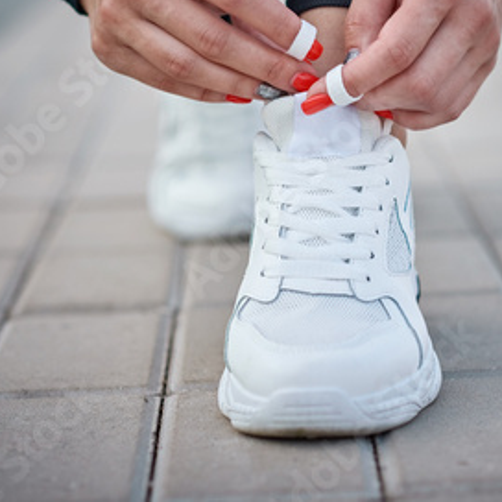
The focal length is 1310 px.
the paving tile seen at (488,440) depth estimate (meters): 0.62
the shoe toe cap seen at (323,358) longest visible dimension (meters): 0.09
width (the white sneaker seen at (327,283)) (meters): 0.09
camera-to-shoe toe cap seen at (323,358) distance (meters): 0.62
